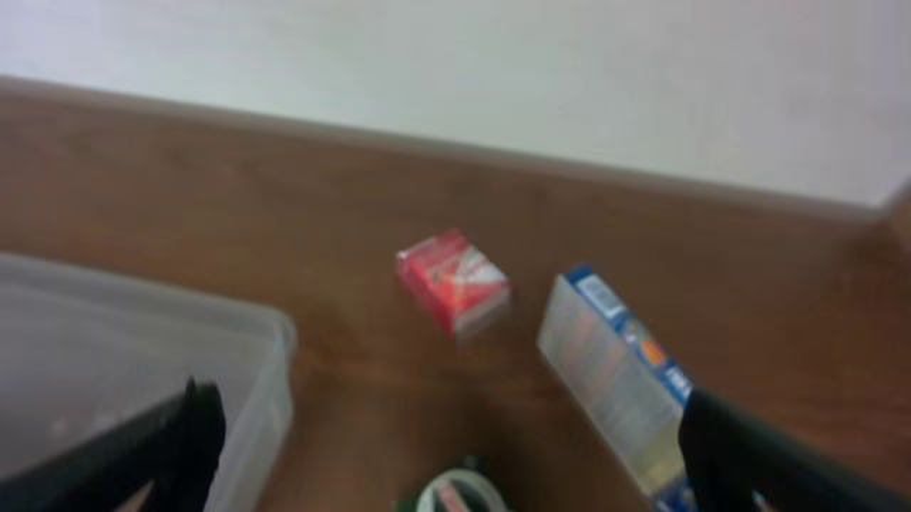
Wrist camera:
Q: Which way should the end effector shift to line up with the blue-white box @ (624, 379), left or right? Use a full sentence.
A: To center on the blue-white box @ (624, 379), the arm must translate right.
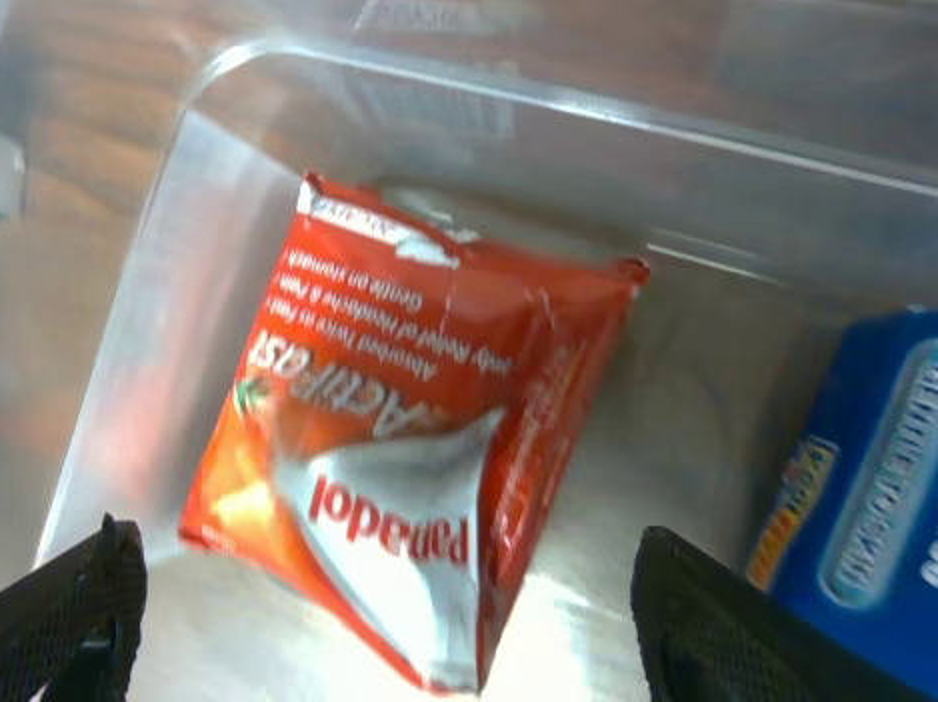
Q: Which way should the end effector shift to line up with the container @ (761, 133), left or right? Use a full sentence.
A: To center on the container @ (761, 133), the arm must translate right.
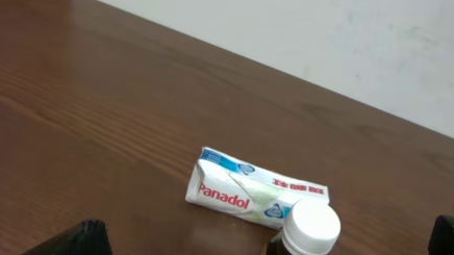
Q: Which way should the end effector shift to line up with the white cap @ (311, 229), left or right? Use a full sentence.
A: To center on the white cap @ (311, 229), the arm must translate right.
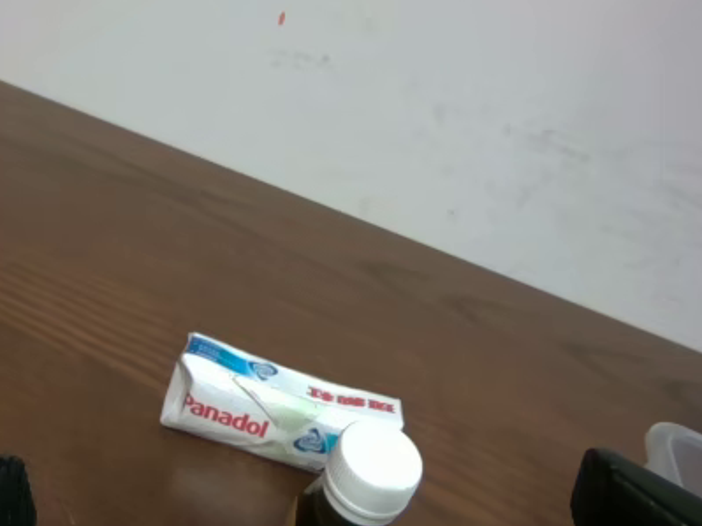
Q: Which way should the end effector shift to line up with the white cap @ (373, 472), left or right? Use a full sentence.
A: To center on the white cap @ (373, 472), the arm must translate right.
